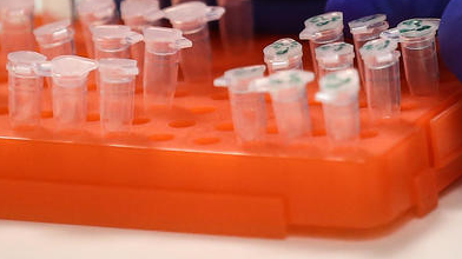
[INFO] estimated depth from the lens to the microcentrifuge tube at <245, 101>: 46 cm.
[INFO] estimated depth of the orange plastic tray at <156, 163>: 45 cm.
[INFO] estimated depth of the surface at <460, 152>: 47 cm.
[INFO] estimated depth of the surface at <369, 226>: 44 cm.
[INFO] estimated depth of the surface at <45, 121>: 48 cm.
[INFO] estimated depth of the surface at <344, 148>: 45 cm.
